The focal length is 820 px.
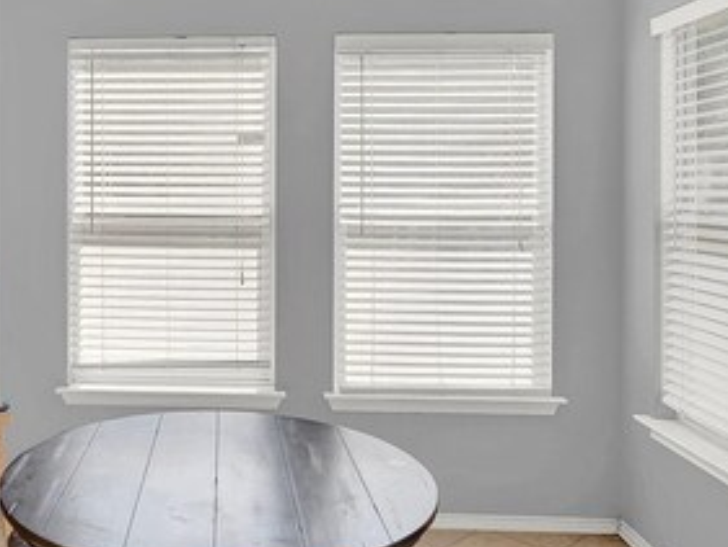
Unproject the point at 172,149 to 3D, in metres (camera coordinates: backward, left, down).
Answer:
(-3.45, 0.83, -0.54)

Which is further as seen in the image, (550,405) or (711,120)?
(550,405)

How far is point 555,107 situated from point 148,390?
209cm

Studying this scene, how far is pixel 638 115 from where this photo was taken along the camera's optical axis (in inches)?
140

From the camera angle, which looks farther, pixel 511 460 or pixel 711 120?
pixel 511 460

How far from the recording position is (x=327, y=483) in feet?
6.53

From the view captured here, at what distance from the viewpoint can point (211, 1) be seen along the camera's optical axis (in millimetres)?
3416

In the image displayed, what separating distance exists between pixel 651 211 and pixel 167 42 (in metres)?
2.05

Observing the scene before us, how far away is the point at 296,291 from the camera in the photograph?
141 inches

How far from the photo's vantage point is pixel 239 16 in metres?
3.44

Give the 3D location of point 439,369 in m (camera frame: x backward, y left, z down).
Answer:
(-3.67, -0.29, 0.40)

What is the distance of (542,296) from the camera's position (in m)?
3.71

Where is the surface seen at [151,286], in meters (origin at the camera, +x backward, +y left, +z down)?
(-3.49, 0.93, 0.06)

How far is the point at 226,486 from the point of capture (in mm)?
1926

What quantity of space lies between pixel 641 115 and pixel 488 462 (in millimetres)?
1552

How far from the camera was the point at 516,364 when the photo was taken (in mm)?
3705

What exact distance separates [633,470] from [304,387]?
4.47 feet

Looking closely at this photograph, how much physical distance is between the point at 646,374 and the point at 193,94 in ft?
7.02

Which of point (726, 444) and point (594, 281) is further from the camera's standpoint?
point (594, 281)

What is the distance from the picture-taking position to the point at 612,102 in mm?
3667

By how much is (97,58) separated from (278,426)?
6.24ft
